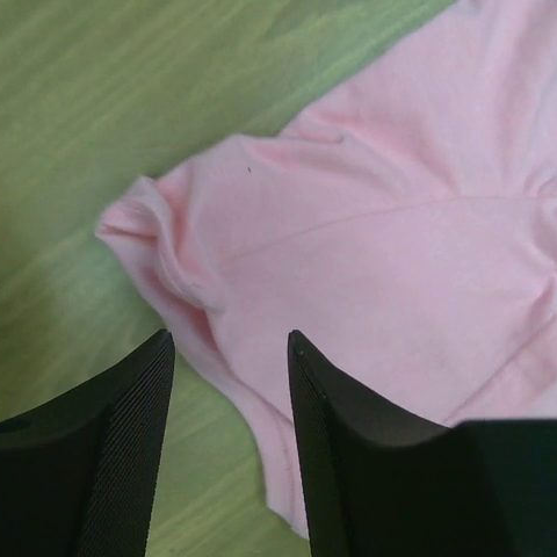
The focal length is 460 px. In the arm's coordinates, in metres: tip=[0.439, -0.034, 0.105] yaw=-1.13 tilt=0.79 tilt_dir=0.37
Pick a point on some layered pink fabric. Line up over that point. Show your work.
Layered pink fabric: pixel (422, 225)
Where the gripper would land: (224, 302)
Gap right in the image: about 0.105 m
Gap up in the image: about 0.038 m
Image right, in the arm's axes = (cos(yaw), sin(yaw)) = (cos(-1.13), sin(-1.13)) = (0.427, -0.904)
Image up, in the arm's axes = (-sin(yaw), cos(yaw)) = (0.904, 0.427)
Move = gap right * image right + gap up * image up = 0.105 * (0.427, -0.904) + 0.038 * (0.904, 0.427) = (0.079, -0.079) m
Target = tip + move = (0.439, -0.034) + (0.079, -0.079) = (0.518, -0.113) m
Length of the move = sqrt(0.079^2 + (-0.079)^2) = 0.112 m
Already lined up (within 0.02 m)? 0.112 >= 0.02, so no
